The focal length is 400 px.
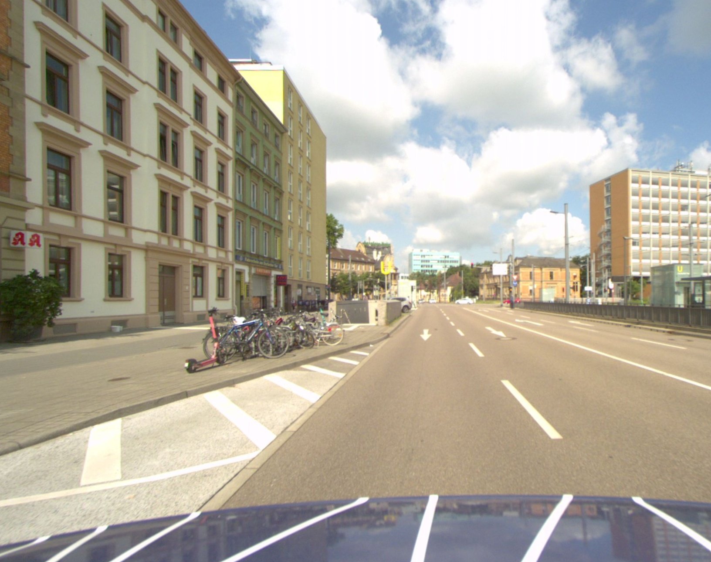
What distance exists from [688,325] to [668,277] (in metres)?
22.8

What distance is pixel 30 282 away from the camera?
15.4 meters

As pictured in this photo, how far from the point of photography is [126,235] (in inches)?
794

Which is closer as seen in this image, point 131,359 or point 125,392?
point 125,392

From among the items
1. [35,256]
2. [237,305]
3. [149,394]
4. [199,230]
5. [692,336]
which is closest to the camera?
[149,394]

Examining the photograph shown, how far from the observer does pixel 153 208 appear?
21627 mm

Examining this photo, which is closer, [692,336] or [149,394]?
[149,394]

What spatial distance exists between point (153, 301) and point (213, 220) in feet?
25.0

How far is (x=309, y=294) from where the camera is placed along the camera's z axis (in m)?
46.2

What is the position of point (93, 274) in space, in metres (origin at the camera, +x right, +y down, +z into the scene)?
(-10.06, -0.21, 18.40)

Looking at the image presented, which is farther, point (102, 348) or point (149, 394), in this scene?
point (102, 348)

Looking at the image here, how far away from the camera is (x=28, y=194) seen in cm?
1598

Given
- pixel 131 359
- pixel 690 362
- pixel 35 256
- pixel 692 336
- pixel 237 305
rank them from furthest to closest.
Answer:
pixel 237 305
pixel 35 256
pixel 692 336
pixel 131 359
pixel 690 362

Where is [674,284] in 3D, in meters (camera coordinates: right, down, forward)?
(28.79, 0.20, 30.75)

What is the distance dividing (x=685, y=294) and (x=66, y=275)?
138 ft

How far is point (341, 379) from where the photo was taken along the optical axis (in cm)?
850

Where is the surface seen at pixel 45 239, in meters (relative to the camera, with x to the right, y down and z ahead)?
(-10.47, -1.40, 16.51)

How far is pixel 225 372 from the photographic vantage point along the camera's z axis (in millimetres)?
8812

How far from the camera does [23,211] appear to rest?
51.1 feet

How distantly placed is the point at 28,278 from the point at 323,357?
1030 cm

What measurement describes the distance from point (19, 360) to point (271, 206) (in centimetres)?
2547

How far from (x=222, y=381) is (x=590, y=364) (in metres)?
7.63

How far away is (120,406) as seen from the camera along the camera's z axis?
6350mm
